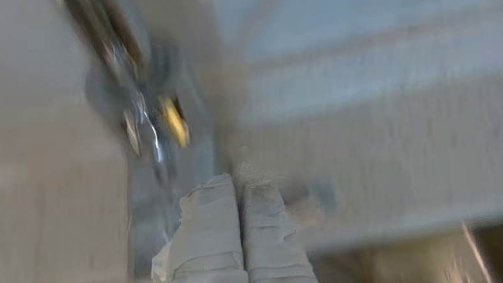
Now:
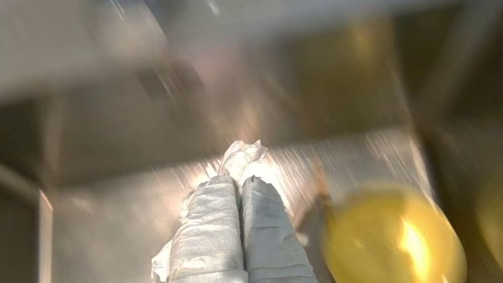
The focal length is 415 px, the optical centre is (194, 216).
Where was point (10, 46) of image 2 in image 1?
[18, 237]
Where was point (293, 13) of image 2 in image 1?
[389, 217]
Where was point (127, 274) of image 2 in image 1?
out of view
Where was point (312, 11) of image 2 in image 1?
[414, 215]
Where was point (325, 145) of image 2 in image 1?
out of view
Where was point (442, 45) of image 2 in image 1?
out of view
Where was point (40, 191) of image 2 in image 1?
out of view
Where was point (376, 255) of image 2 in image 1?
out of view
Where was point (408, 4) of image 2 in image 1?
out of view
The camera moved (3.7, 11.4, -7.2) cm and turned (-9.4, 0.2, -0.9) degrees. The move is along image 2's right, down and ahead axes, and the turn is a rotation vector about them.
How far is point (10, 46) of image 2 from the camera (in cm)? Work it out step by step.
In image 1: (18, 237)
Lens distortion: small
With the camera's turn undone = (18, 237) rotated by (9.4, -0.2, 0.9) degrees = (15, 166)
Shift in y = 166 - 46 = 120 px
Pixels from centre = 166 - 216 = -50 px
Depth = (focal length × move down - pixels from centre × move ahead) / shift = (415 × 11.4 - (-50) × (-7.2)) / 120 = (4731 - 360) / 120 = 4371 / 120 = 36.4 cm
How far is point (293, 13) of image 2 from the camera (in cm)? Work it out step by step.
In image 1: (389, 217)
Lens distortion: small
With the camera's turn undone = (389, 217) rotated by (9.4, -0.2, 0.9) degrees = (390, 151)
Shift in y = 151 - 13 = 138 px
Pixels from centre = 151 - 216 = -65 px
Depth = (focal length × move down - pixels from centre × move ahead) / shift = (415 × 11.4 - (-65) × (-7.2)) / 138 = (4731 - 468) / 138 = 4263 / 138 = 30.9 cm
